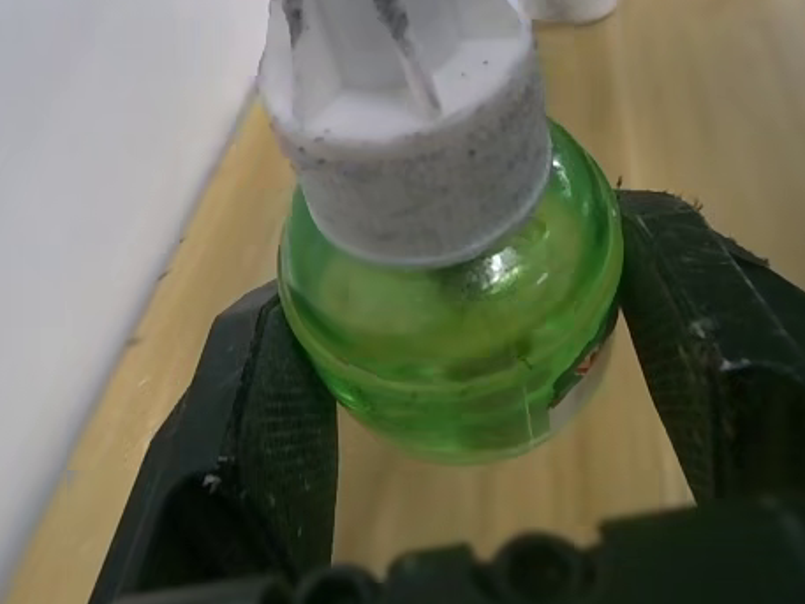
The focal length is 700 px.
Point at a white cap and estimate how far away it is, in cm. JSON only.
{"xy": [402, 85], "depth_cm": 6.1}
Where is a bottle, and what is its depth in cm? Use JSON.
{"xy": [453, 247], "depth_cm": 6.7}
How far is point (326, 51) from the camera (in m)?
0.062
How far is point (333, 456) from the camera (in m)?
0.089
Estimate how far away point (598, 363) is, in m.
0.083
